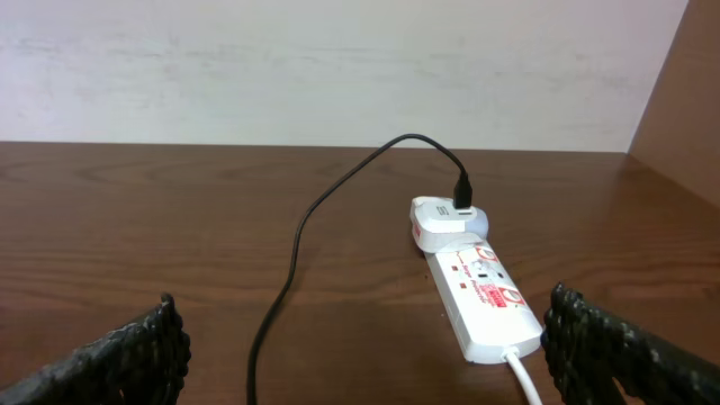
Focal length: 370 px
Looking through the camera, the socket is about 0.296 meters away.
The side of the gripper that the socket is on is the right.
